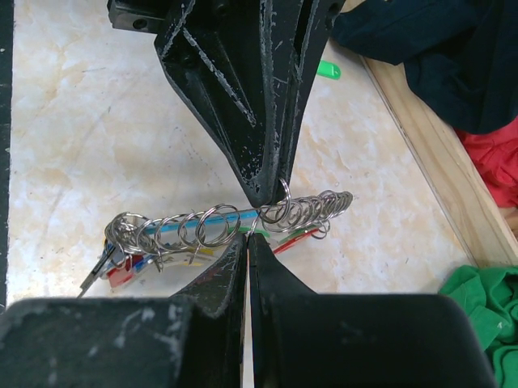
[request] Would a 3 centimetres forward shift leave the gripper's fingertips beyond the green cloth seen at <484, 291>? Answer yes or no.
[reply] no
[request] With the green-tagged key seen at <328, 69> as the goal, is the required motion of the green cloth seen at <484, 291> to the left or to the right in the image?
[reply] left
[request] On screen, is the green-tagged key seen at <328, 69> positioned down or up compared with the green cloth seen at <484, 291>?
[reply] up
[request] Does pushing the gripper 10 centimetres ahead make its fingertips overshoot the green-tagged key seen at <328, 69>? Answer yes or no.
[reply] no
